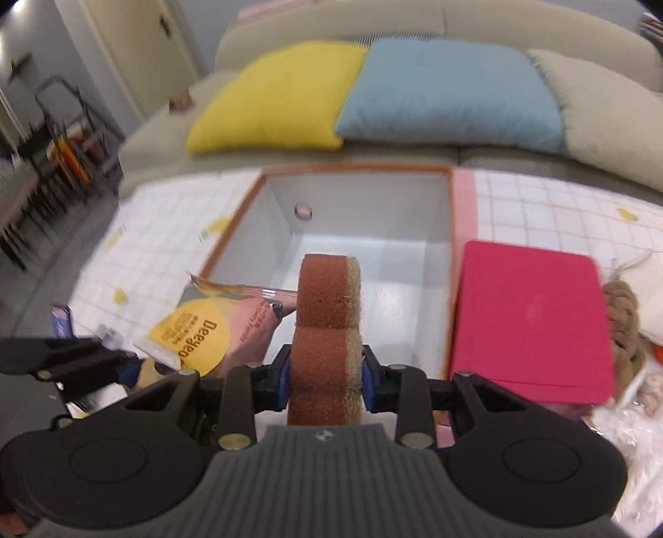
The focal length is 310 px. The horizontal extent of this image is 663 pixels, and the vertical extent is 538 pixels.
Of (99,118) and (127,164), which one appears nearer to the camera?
(127,164)

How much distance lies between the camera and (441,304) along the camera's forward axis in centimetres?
31.5

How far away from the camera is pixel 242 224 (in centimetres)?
31.2

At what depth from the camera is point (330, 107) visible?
0.515 metres

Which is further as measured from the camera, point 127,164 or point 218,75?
point 218,75

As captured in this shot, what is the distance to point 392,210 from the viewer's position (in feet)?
1.108

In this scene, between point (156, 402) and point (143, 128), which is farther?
point (143, 128)

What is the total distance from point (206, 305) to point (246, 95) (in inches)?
24.48

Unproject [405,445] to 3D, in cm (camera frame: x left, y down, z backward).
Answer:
(-1.6, 3.4, -5.6)

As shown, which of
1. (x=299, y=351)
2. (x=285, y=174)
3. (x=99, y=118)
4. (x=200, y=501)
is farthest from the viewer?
(x=99, y=118)

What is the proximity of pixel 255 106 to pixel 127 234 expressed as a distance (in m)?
0.392

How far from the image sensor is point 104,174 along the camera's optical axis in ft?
5.815

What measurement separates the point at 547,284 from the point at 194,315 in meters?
0.229

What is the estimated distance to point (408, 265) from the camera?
0.355m

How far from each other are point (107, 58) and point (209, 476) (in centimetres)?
268.0

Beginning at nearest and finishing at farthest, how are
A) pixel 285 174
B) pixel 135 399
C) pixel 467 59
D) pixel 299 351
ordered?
pixel 135 399 < pixel 299 351 < pixel 285 174 < pixel 467 59

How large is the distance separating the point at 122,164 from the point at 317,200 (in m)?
0.900

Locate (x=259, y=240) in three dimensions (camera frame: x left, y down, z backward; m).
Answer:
(0.078, -0.044, -0.348)

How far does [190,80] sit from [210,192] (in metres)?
2.646

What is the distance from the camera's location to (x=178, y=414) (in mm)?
63

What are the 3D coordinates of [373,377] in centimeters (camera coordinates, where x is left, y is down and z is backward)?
(-1.5, 3.3, -10.0)

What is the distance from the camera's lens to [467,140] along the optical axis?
45.1cm

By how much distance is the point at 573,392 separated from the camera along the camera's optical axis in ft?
0.439
